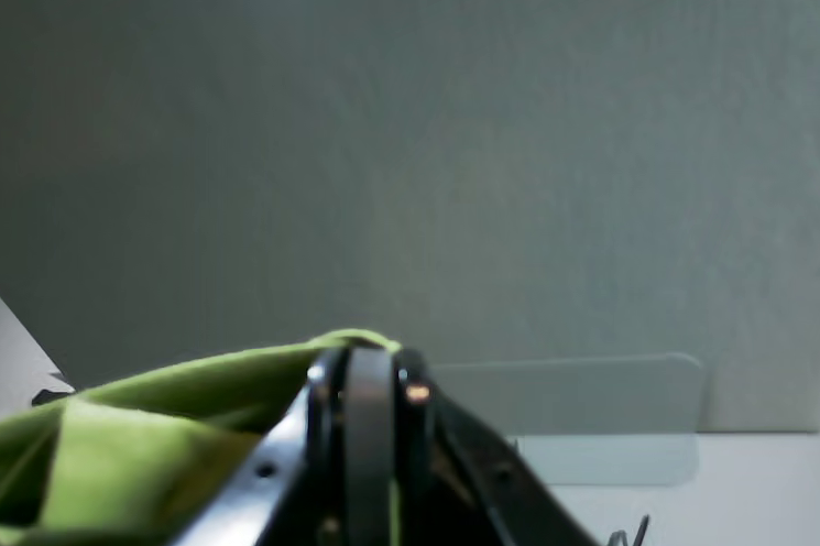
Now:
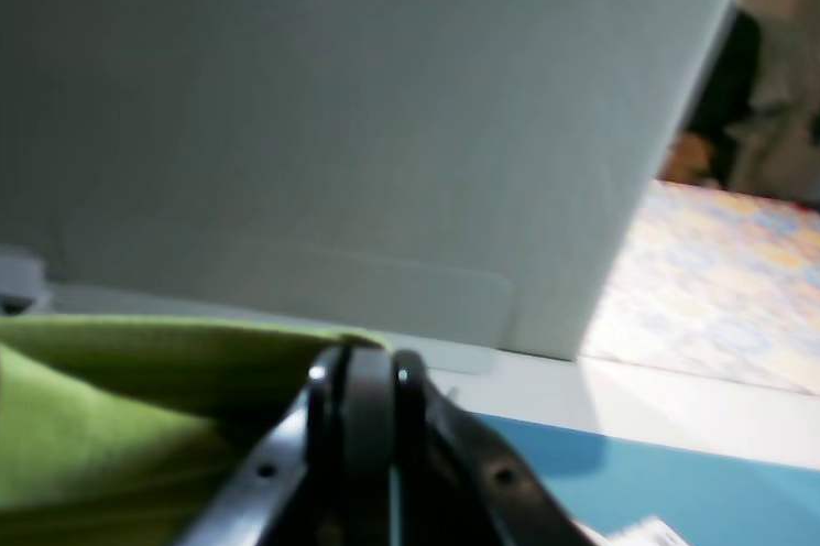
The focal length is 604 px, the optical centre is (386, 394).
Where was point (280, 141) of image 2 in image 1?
[357, 268]
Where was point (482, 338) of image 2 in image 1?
[675, 421]
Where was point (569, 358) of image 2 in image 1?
[813, 427]
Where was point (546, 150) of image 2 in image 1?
[728, 187]
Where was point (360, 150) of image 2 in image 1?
[457, 253]
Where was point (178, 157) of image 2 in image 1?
[253, 311]
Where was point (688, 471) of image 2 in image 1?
out of view
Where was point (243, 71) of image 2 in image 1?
[292, 206]
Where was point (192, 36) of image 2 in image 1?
[224, 187]
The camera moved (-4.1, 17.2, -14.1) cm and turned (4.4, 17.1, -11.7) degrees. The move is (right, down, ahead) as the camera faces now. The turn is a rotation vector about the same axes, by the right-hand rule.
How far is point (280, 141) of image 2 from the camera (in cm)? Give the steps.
Match in image 1: (357, 268)
Lens distortion: small
Corrected for the turn = (357, 268) rotated by (-4.4, -17.1, 11.7) degrees = (194, 288)
Shift in y = 288 - 141 = 147 px
Pixels from centre = 288 - 394 = -106 px
Depth = (focal length · move down - pixels from centre · move ahead) / shift = (604 · 17.2 - (-106) · (-14.1)) / 147 = (10388.8 - 1494.6) / 147 = 8894.2 / 147 = 60.5 cm
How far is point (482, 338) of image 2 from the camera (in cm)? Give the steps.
Match in image 1: (675, 421)
Lens distortion: small
Corrected for the turn = (675, 421) rotated by (-4.4, -17.1, 11.7) degrees = (464, 500)
Shift in y = 500 - 338 = 162 px
Pixels from centre = 500 - 394 = 106 px
Depth = (focal length · move down - pixels from centre · move ahead) / shift = (604 · 17.2 - 106 · (-14.1)) / 162 = (10388.8 - (-1494.6)) / 162 = 11883.4 / 162 = 73.4 cm
